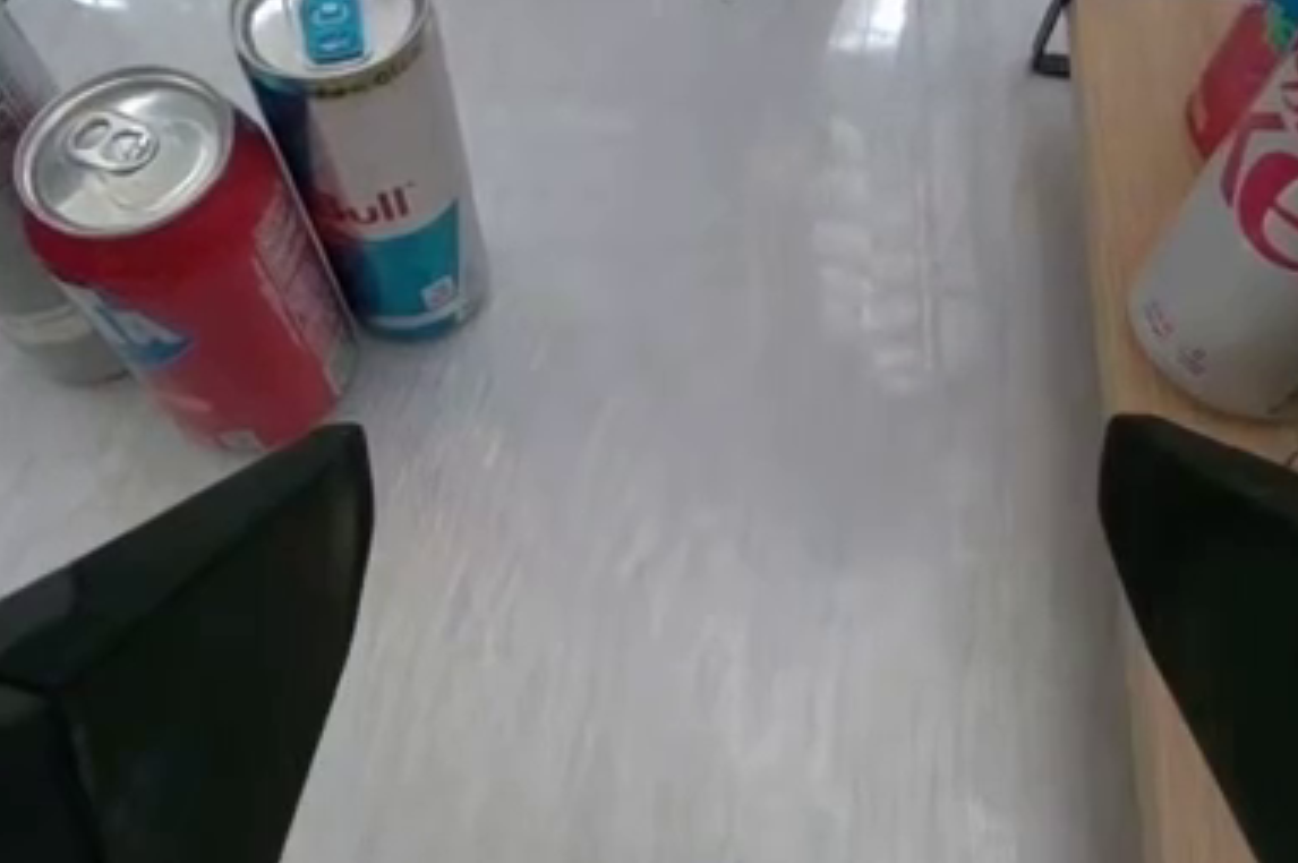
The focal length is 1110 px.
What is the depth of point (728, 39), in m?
0.461
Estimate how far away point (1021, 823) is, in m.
0.304
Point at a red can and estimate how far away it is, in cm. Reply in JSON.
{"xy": [164, 212], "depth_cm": 26.0}
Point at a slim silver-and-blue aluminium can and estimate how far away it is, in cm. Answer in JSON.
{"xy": [331, 18], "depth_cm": 27.5}
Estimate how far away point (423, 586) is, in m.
0.339
